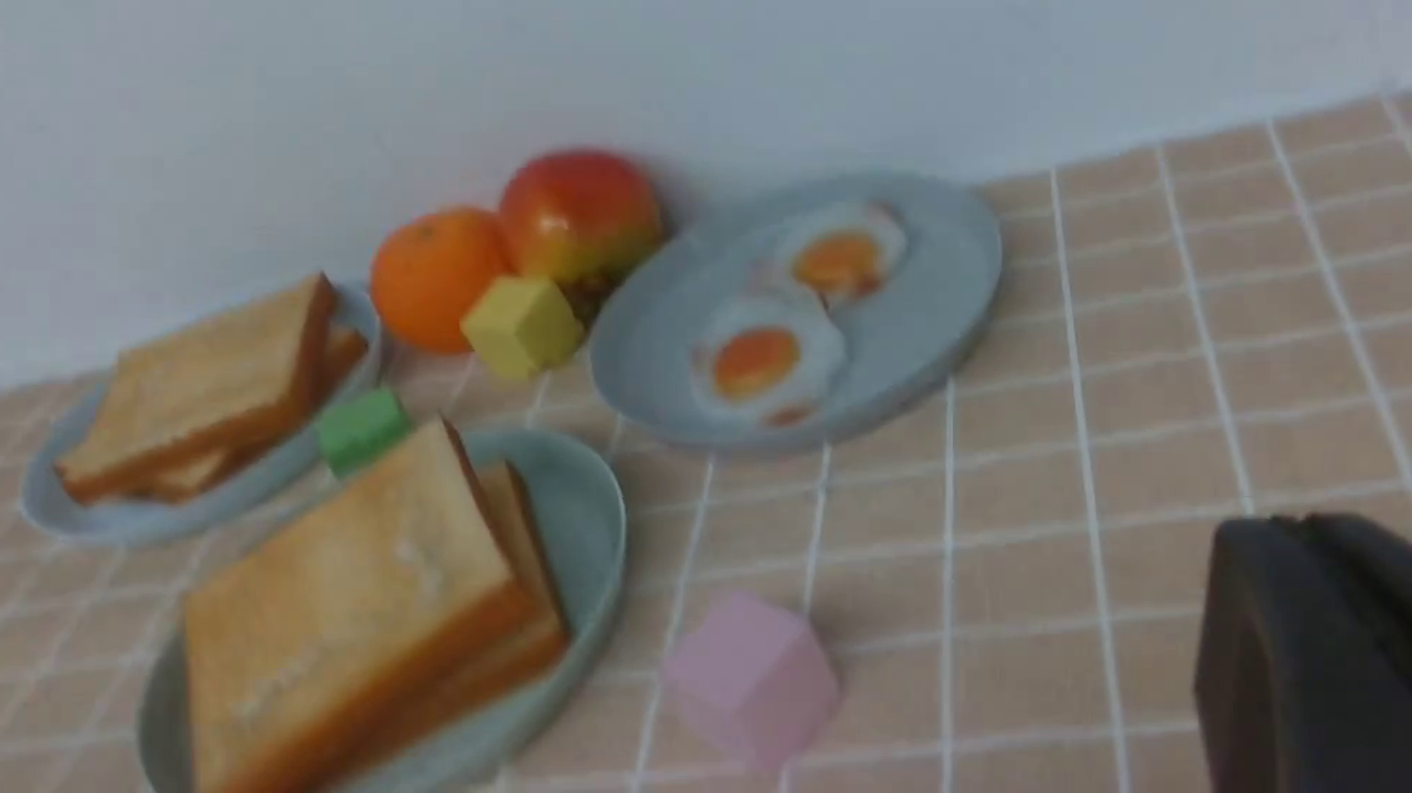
- Camera-to-pink cube range?
- roughly 371 mm
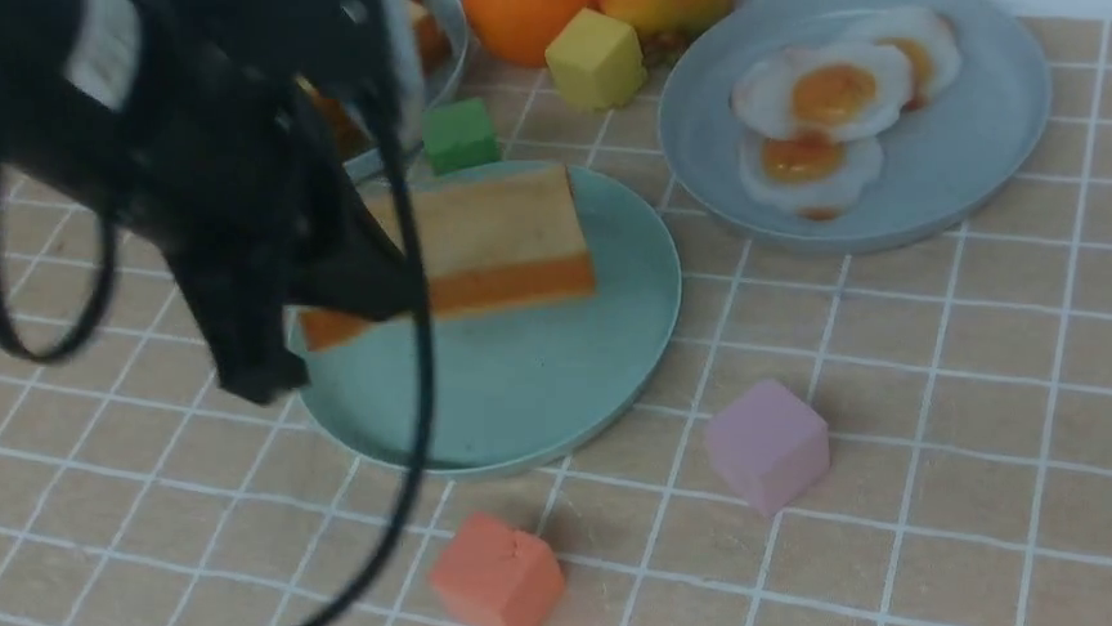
- Camera-to-pink cube @ [767, 432] range?
- roughly 458 mm
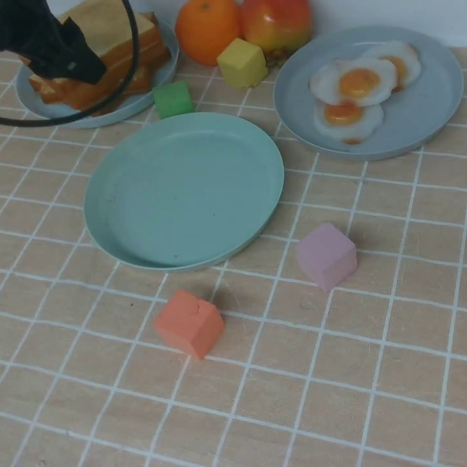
- Camera-to-pink cube @ [325, 251] range?
- roughly 460 mm
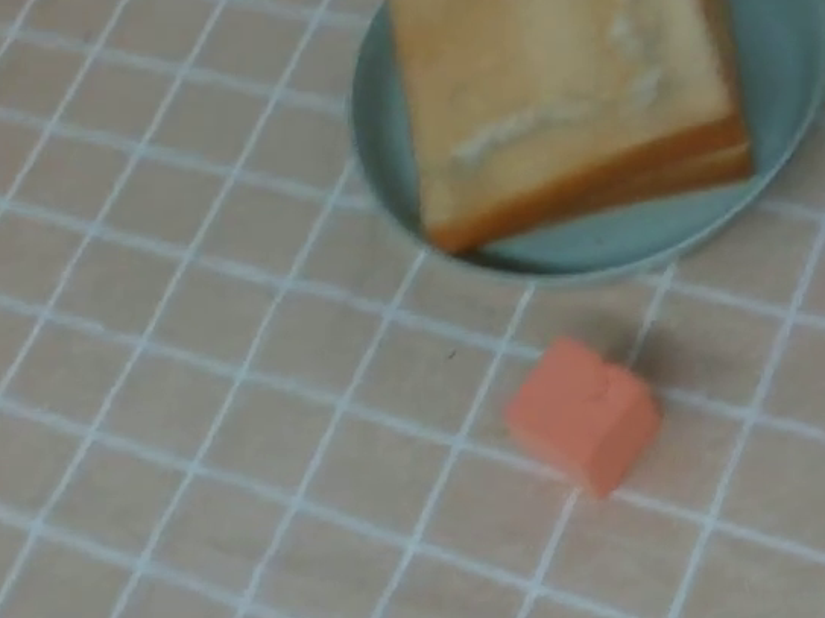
- Camera-to-orange cube range?
- roughly 450 mm
